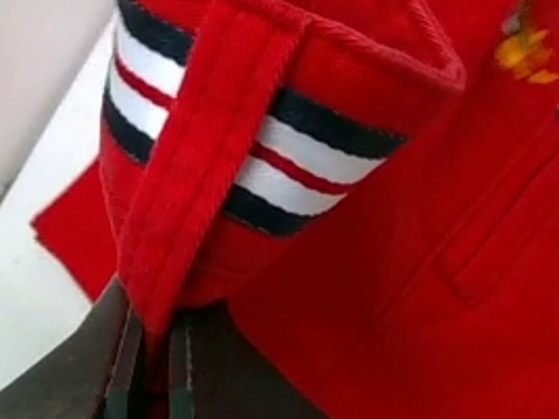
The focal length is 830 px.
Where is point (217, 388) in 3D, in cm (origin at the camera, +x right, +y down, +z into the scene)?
(-0.7, 1.9, 8.8)

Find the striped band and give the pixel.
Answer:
[309, 155]

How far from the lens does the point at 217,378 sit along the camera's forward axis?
0.091 meters

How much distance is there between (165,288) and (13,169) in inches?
31.05

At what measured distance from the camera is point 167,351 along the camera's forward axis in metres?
0.102

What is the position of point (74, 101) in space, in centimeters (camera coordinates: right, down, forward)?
(-22.0, -11.6, 86.4)

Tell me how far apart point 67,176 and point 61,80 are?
132 mm

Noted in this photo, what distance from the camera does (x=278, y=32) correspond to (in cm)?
10.4

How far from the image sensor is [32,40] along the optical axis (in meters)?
0.840

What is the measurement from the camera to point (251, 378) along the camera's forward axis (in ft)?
0.302

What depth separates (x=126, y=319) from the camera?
11.1 cm

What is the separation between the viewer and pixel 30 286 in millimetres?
759

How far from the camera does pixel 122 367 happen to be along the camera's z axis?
0.094 meters
